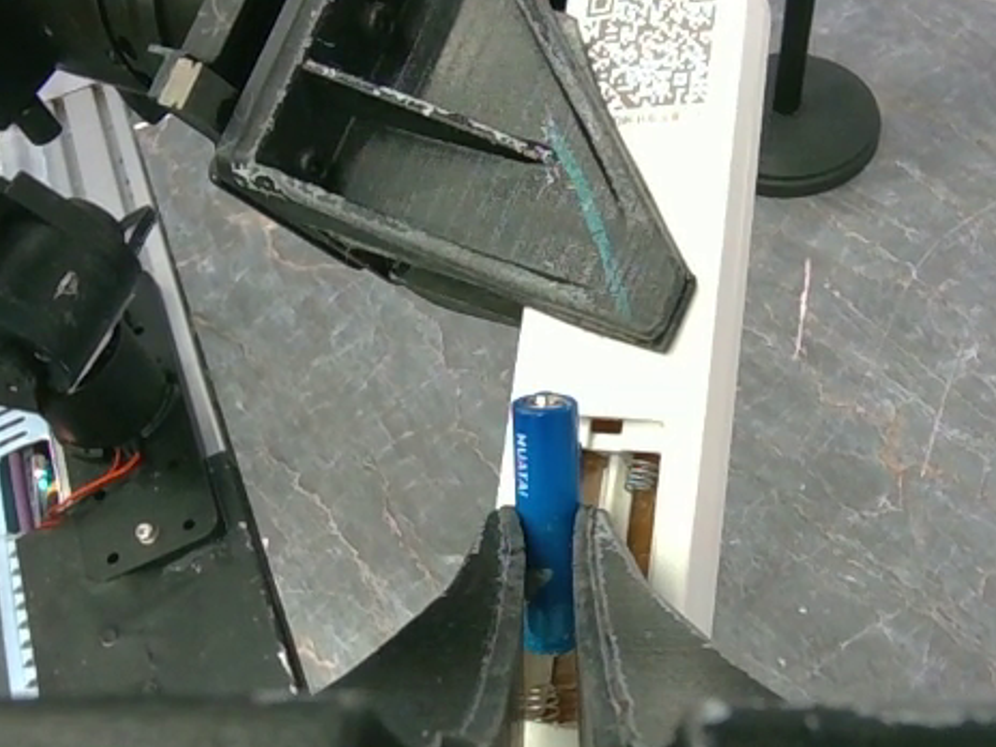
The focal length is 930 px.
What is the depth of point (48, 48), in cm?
24.3
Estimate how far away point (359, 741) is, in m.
0.037
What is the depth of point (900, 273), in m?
0.513
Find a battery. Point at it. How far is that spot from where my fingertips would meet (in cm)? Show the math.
Where the fingertips would meet: at (553, 528), depth ≈ 14.9 cm
Battery: at (544, 413), depth ≈ 13.7 cm
Ahead = object depth - fingertip depth = 13.7 - 14.9 = -1.2 cm
Right of the fingertips ≈ -0.1 cm
Down from the fingertips ≈ -1.8 cm
Total distance = sqrt(ahead^2 + right^2 + down^2) = sqrt((-1.2)^2 + (-0.1)^2 + (-1.8)^2) = 2.2 cm
